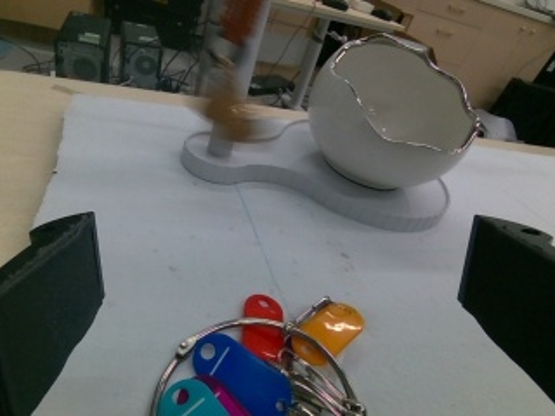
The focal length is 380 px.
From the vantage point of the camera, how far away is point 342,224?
0.301 m

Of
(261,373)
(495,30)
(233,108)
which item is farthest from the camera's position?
(495,30)

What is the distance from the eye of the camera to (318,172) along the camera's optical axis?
32.4 cm

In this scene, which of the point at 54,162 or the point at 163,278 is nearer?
the point at 163,278

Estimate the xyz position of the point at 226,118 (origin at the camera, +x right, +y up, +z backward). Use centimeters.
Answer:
(-3.7, 6.4, -26.7)

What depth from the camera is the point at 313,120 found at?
31.8cm

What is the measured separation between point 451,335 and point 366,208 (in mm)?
108

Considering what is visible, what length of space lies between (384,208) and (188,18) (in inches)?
101.31

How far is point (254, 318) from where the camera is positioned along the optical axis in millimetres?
191

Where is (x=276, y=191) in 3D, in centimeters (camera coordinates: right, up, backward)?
(-0.1, 1.3, -30.9)

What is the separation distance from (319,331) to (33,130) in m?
0.287

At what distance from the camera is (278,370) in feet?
0.552

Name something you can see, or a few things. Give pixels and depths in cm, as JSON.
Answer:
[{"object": "egg-shaped white bowl", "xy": [398, 113], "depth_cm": 37.3}, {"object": "tags", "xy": [257, 364], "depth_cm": 16.7}]

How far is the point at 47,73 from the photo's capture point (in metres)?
1.741

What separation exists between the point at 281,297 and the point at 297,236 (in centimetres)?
6.0

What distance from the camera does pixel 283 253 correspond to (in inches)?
9.91

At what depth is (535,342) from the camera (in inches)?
3.00

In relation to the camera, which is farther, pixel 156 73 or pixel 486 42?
pixel 486 42
